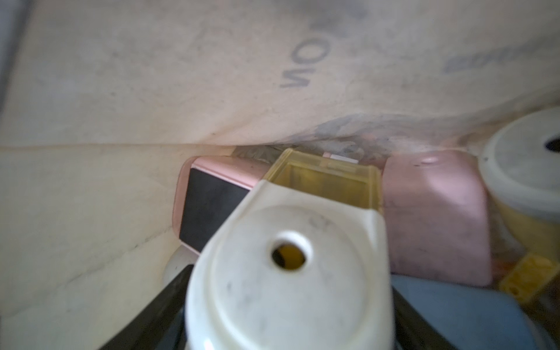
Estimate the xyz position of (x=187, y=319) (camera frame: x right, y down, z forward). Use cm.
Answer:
(-2.5, 4.2, 5.8)

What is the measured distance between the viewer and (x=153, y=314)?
6.1cm

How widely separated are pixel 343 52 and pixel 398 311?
3.08 inches

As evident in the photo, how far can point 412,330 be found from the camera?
0.06m

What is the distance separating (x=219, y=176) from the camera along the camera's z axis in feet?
0.39

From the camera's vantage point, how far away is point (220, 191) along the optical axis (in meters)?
0.12

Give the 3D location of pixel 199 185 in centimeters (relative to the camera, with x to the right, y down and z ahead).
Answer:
(-4.7, 1.1, 12.4)

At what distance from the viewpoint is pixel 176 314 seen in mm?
72

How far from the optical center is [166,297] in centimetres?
6.7

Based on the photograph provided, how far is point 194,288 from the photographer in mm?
61

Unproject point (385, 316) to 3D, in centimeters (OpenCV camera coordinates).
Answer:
(3.3, 4.0, 5.7)

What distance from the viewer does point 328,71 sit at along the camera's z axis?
0.206ft

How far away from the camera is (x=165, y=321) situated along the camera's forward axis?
67 mm
